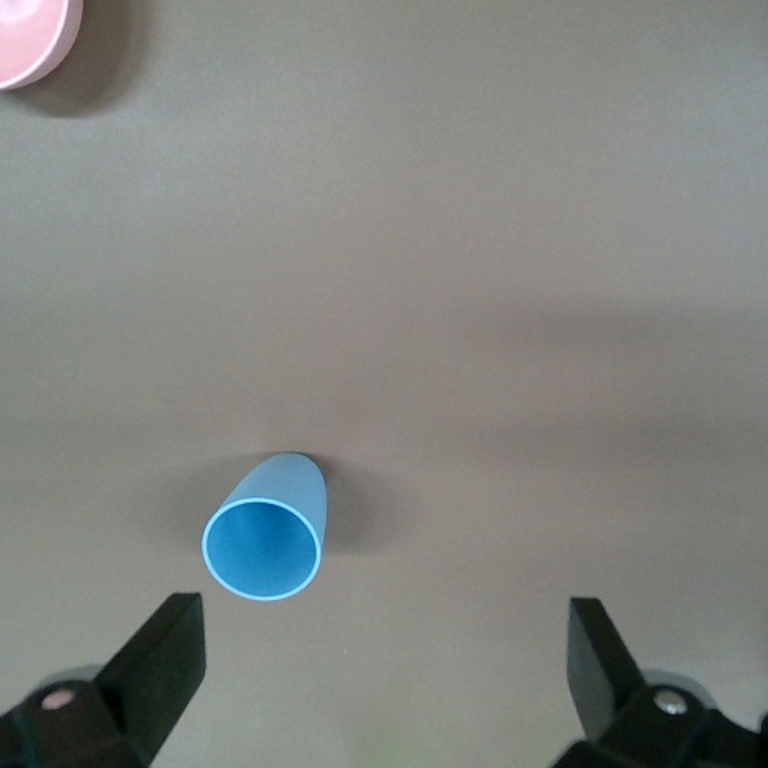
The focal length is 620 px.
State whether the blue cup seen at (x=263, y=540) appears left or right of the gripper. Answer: left
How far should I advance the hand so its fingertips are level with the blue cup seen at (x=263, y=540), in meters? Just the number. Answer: 0.304
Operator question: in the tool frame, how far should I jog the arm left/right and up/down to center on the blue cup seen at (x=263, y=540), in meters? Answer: left by 0.117; down by 0.094
